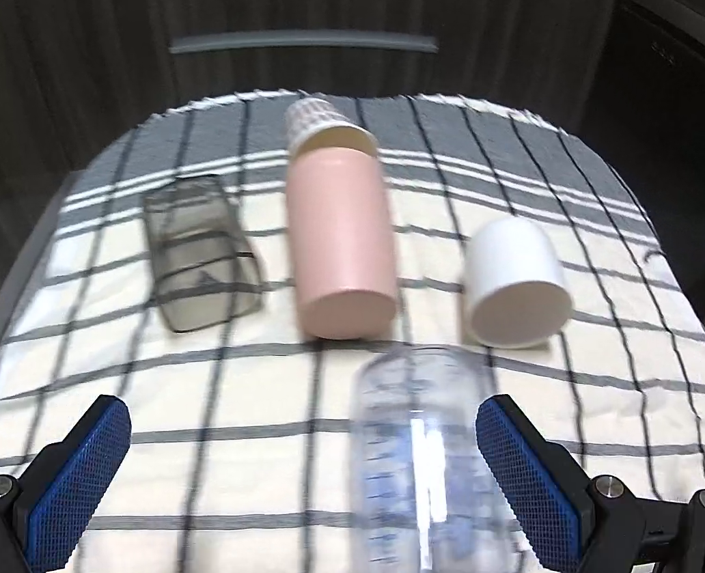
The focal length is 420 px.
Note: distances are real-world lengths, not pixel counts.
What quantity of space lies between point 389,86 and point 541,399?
832mm

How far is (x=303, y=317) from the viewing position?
23.2cm

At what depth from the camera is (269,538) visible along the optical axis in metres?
0.180

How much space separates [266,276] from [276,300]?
23mm

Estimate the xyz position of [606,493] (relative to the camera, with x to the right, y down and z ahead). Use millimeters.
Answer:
(54, 42, 67)

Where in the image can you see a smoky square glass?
(199,253)

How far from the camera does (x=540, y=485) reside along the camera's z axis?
7.7cm

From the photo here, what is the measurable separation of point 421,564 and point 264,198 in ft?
0.952

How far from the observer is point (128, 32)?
70.9 centimetres

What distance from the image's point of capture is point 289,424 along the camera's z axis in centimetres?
22.3

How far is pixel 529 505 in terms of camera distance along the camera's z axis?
0.260 feet

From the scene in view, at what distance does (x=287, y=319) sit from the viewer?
0.266 metres

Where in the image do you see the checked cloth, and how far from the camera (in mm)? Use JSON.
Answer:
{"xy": [199, 431], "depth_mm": 213}

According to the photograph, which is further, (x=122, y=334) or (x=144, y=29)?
(x=144, y=29)

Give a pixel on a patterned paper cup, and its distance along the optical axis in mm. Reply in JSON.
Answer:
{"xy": [315, 123], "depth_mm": 300}

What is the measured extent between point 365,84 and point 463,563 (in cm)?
92.2

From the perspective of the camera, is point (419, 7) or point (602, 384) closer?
point (602, 384)

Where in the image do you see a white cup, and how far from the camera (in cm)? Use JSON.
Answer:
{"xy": [514, 281], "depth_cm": 21.8}

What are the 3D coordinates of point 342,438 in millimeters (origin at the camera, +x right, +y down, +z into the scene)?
(-4, 83, 220)

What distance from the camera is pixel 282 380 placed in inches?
9.45

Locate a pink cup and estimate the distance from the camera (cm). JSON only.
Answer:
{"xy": [343, 246], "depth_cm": 23.1}

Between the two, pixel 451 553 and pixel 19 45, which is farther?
pixel 19 45
